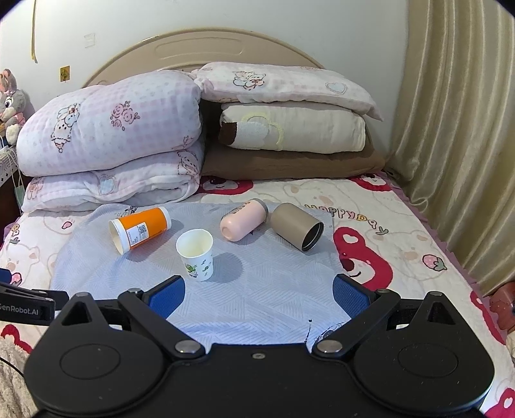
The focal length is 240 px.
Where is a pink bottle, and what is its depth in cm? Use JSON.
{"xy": [245, 218], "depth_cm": 52.1}
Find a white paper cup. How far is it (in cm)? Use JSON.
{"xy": [193, 246], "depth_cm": 41.7}
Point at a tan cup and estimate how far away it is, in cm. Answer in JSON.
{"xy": [290, 222], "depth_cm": 50.6}
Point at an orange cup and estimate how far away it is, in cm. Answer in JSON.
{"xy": [133, 230], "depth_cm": 45.1}
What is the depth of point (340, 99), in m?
0.664
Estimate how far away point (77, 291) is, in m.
0.378
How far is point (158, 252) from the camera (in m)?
0.491
